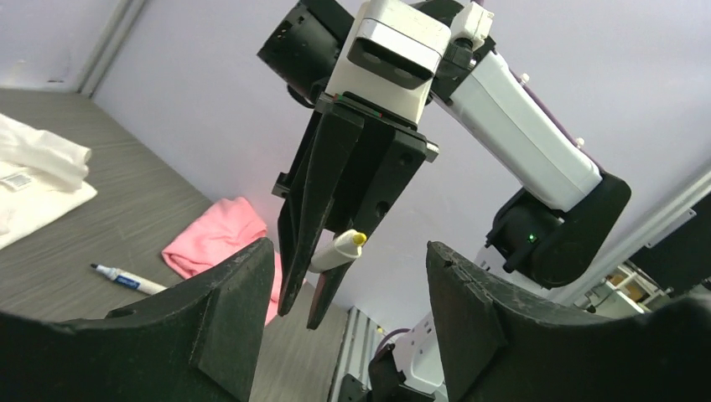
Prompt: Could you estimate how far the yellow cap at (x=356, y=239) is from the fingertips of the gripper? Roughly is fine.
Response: 4 cm.

